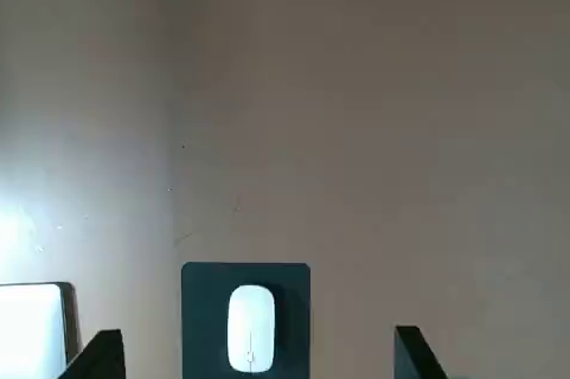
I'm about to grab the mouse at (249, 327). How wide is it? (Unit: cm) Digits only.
5.9
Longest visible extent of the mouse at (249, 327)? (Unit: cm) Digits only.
11.1
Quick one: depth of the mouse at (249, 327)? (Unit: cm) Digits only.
56.3
